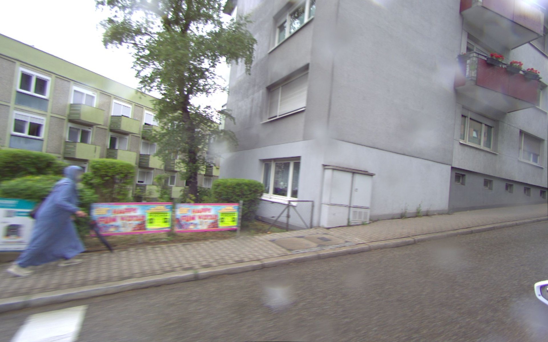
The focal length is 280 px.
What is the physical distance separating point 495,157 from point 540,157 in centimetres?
484

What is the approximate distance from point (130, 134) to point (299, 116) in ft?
73.5

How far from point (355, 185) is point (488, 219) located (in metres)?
5.00

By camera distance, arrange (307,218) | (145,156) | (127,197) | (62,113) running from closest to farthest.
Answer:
(127,197) → (307,218) → (62,113) → (145,156)

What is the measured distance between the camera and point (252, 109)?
11993 millimetres

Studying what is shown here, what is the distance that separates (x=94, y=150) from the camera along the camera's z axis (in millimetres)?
21714

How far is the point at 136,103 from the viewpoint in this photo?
2623 cm

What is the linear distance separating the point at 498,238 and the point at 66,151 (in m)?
25.3

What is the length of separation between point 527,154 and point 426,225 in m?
11.1

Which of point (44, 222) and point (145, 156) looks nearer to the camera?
point (44, 222)

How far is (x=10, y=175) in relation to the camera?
19.7 feet

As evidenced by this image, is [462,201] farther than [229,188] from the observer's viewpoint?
Yes

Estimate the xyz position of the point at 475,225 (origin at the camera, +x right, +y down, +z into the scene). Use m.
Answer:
(5.90, 1.47, 8.30)

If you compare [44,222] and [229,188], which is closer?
[44,222]

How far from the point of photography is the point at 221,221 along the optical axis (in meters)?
6.42

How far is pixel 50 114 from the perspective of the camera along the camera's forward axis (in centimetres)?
1998

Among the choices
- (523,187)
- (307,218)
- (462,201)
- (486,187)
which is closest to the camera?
(307,218)

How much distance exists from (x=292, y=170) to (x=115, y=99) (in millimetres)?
21668

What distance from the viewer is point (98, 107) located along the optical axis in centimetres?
2313

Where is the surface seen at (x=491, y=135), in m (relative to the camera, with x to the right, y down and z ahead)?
(9.33, -1.56, 12.17)

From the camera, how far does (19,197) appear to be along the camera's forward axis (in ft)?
15.5

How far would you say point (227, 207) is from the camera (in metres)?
6.45

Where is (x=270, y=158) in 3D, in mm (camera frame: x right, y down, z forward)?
(-209, -534, 10440)
